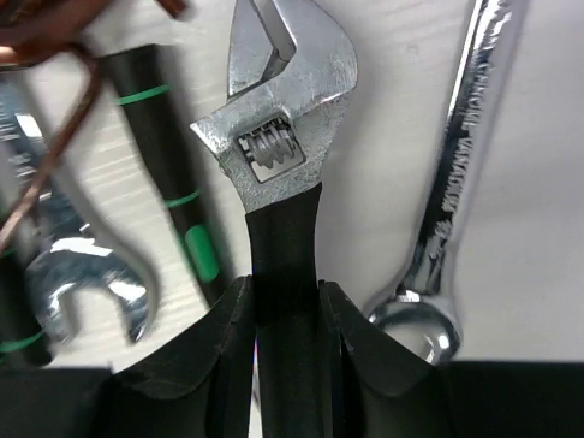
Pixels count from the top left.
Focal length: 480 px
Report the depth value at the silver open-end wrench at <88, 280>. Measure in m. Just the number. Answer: 0.172
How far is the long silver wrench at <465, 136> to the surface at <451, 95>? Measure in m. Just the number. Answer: 0.013
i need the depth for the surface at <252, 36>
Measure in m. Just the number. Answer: 0.130
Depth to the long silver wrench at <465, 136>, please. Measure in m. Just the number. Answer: 0.147
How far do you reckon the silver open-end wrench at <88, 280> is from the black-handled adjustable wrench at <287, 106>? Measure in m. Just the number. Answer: 0.100
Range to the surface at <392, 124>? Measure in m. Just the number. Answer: 0.149
